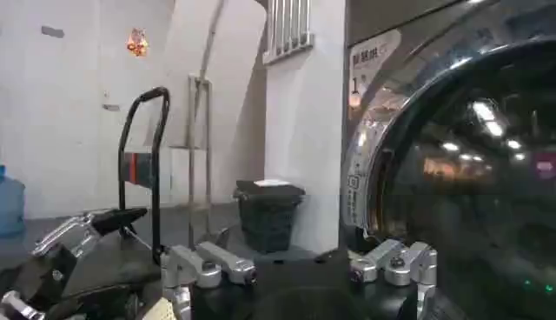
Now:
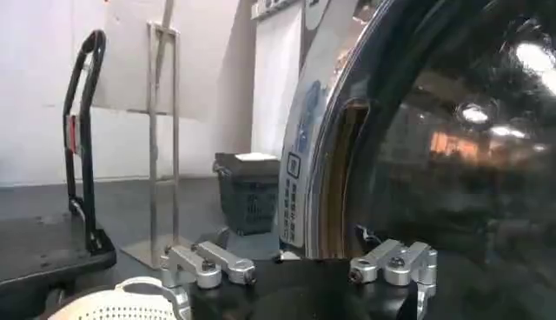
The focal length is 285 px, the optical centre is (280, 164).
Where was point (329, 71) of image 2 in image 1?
[372, 134]
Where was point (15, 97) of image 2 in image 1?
[48, 137]
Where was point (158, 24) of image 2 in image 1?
[196, 77]
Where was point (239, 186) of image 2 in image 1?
[259, 208]
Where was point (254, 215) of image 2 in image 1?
[273, 233]
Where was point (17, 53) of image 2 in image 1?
[53, 98]
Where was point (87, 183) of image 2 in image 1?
[155, 207]
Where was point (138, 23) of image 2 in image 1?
[182, 77]
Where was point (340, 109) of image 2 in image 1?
[378, 151]
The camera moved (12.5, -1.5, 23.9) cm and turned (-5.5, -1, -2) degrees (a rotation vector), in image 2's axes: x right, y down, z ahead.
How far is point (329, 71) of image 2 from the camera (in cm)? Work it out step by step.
Match in image 1: (372, 134)
Lens distortion: small
Without the rotation = (372, 134) rotated by (5.5, 1, 2) degrees = (380, 109)
Disparity in x = 380 - 329 = 51 px
Pixels from centre = 380 - 280 = 100 px
Depth = (focal length * move right - pixels from centre * move ahead) / disparity = (285 * 12.5 - 100 * 23.9) / 51 = (3562.5 - 2390) / 51 = 1172.5 / 51 = 23.0 cm
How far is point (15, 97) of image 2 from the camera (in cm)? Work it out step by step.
Match in image 1: (48, 137)
Lens distortion: small
Without the rotation = (48, 137) rotated by (5.5, 1, 2) degrees = (54, 102)
Disparity in x = 54 - 15 = 39 px
Pixels from centre = 54 - 280 = -226 px
Depth = (focal length * move right - pixels from centre * move ahead) / disparity = (285 * 12.5 - (-226) * 23.9) / 39 = (3562.5 - (-5401.4)) / 39 = 8963.9 / 39 = 229.8 cm
